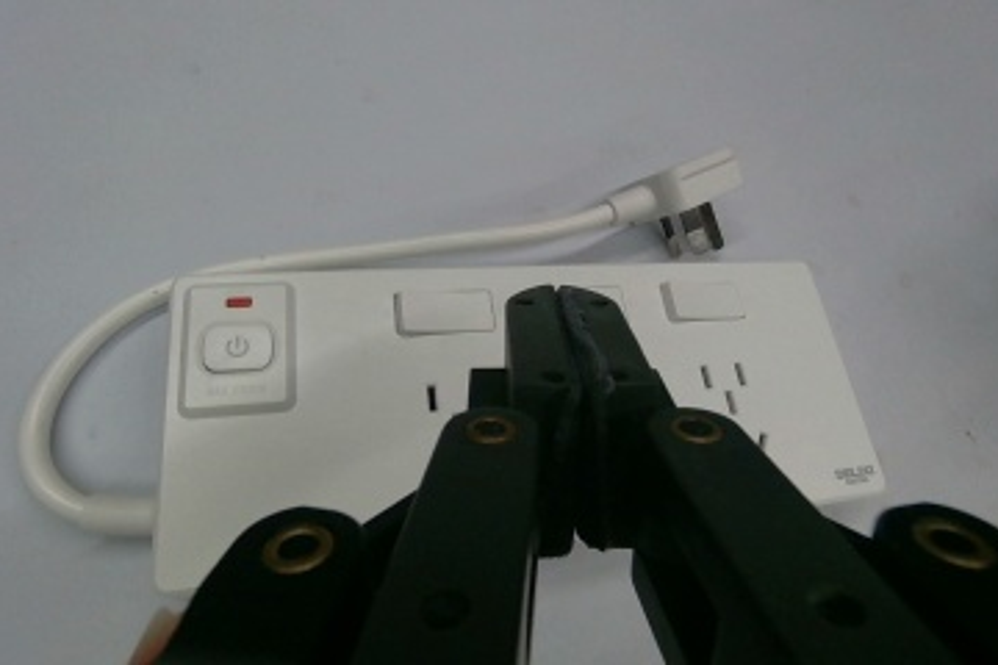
If I flick the pale grey power button at pixel (234, 344) sideways toward whichever left-or-right border of the image is farthest, does it go left or right?
A: left
B: right
B
Would cropping away the left half of the photo leave the pale grey power button at pixel (234, 344) in it?
A: yes
B: no
B
